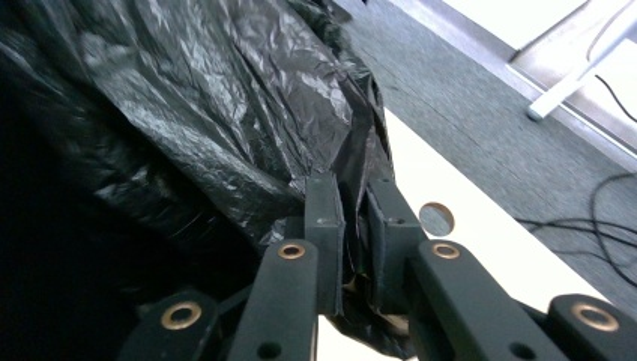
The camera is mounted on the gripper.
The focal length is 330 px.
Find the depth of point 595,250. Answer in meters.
1.14 meters or so.
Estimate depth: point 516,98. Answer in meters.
Close to 1.46 meters.
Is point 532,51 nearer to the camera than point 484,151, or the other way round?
It's point 484,151.
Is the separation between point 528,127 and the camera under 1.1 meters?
nope
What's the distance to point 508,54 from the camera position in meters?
1.55 meters from the camera.
